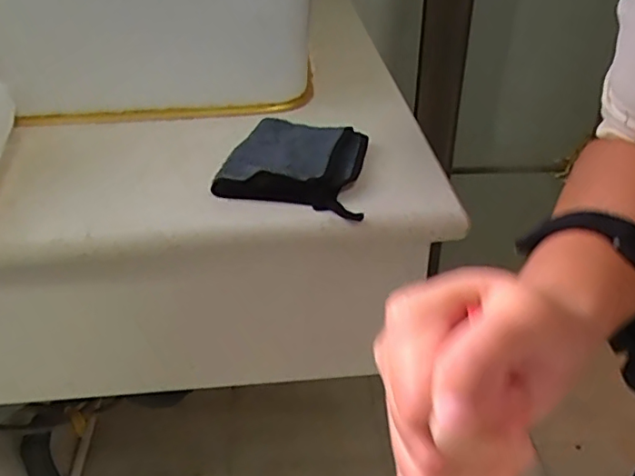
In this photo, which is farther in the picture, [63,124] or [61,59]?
[63,124]

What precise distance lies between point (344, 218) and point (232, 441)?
0.834 metres

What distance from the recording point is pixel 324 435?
116.8 cm

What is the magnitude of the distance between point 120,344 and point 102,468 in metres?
0.654

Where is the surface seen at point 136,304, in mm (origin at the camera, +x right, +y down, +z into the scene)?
(-153, 57, 484)

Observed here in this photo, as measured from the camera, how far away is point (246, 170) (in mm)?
466

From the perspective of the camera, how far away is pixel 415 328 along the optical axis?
21.3 cm

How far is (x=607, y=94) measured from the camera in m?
0.354

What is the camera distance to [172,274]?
1.490 feet

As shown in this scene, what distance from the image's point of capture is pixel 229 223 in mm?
430

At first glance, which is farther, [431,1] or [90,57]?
[431,1]

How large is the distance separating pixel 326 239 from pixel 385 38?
887 mm

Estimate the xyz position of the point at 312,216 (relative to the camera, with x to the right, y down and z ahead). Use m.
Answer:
(-0.003, -0.016, 0.431)

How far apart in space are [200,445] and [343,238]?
82.3 centimetres

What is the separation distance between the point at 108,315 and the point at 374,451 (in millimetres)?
806

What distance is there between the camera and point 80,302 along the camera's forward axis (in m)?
0.483

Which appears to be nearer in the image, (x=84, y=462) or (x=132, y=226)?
(x=132, y=226)

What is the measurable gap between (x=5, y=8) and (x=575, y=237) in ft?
1.467

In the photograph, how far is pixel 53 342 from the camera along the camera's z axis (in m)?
0.505

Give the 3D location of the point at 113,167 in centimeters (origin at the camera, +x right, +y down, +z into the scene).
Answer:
(-17.8, -6.1, 49.7)

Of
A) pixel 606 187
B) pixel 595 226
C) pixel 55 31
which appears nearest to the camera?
pixel 595 226

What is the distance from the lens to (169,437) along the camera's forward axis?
1.102 meters

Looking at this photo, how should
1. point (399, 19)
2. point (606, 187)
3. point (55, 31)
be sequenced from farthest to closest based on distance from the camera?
point (399, 19) > point (55, 31) > point (606, 187)
